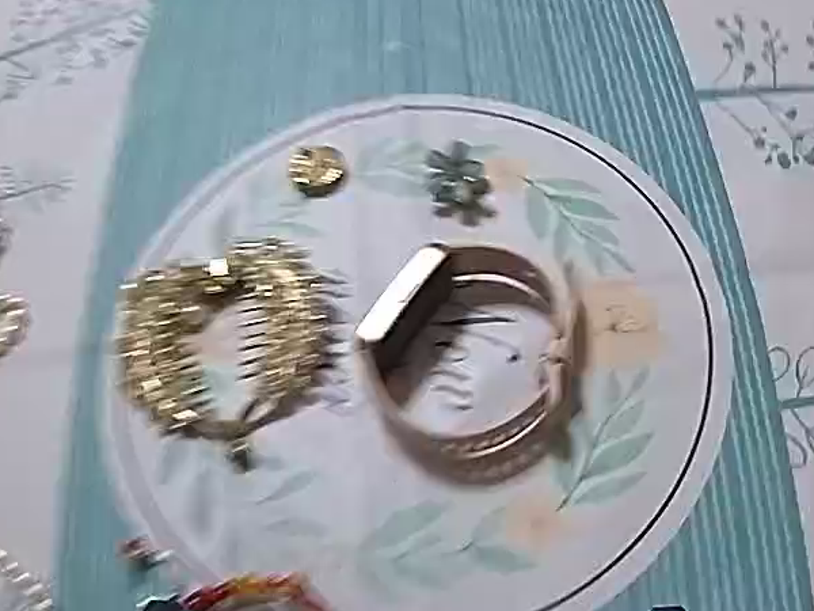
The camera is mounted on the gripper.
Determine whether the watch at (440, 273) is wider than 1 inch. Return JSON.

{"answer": true}

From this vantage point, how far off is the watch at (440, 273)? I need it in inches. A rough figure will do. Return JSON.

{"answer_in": 10}

